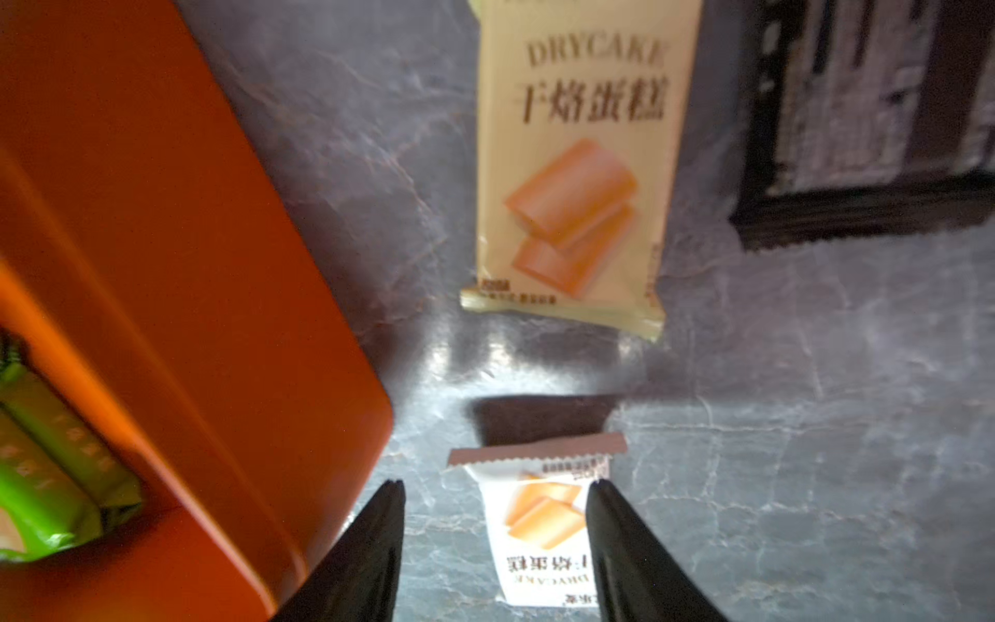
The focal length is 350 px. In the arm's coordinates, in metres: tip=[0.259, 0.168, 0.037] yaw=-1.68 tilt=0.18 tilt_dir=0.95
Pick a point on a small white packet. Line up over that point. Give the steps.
Small white packet: at (534, 478)
Where the gripper would land: (501, 460)
Offset right in the picture ≈ 0.010 m
Offset up in the picture ≈ -0.006 m
Picture right, in the arm's axes = (cos(yaw), sin(yaw)) = (cos(-1.68), sin(-1.68)) = (-0.109, -0.994)
Picture up, in the arm's axes = (-sin(yaw), cos(yaw)) = (0.994, -0.109)
Move = offset right * picture right + offset up * picture up = 0.010 * (-0.109, -0.994) + (-0.006) * (0.994, -0.109) = (-0.007, -0.009) m
Goal = tip + move = (0.259, 0.168) + (-0.007, -0.009) = (0.252, 0.159) m
Distance to move = sqrt((-0.007)^2 + (-0.009)^2) = 0.011 m
Lined up already (within 0.02 m)? 0.011 < 0.02, so yes
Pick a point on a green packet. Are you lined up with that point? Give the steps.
Green packet: at (95, 456)
Where the gripper would land: (501, 460)
Offset right in the picture ≈ -0.176 m
Offset up in the picture ≈ -0.031 m
Picture right, in the arm's axes = (cos(yaw), sin(yaw)) = (cos(-1.68), sin(-1.68)) = (-0.109, -0.994)
Picture up, in the arm's axes = (-sin(yaw), cos(yaw)) = (0.994, -0.109)
Move = offset right * picture right + offset up * picture up = -0.176 * (-0.109, -0.994) + (-0.031) * (0.994, -0.109) = (-0.012, 0.178) m
Goal = tip + move = (0.259, 0.168) + (-0.012, 0.178) = (0.247, 0.346) m
Distance to move = sqrt((-0.012)^2 + 0.178^2) = 0.178 m
Lined up (within 0.02 m)? 0.178 >= 0.02, so no
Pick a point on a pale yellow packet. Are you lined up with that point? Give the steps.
Pale yellow packet: at (585, 66)
Where the gripper would land: (501, 460)
Offset right in the picture ≈ 0.015 m
Offset up in the picture ≈ 0.098 m
Picture right, in the arm's axes = (cos(yaw), sin(yaw)) = (cos(-1.68), sin(-1.68)) = (-0.109, -0.994)
Picture up, in the arm's axes = (-sin(yaw), cos(yaw)) = (0.994, -0.109)
Move = offset right * picture right + offset up * picture up = 0.015 * (-0.109, -0.994) + 0.098 * (0.994, -0.109) = (0.096, -0.026) m
Goal = tip + move = (0.259, 0.168) + (0.096, -0.026) = (0.355, 0.142) m
Distance to move = sqrt(0.096^2 + (-0.026)^2) = 0.099 m
Lined up (within 0.02 m)? 0.099 >= 0.02, so no
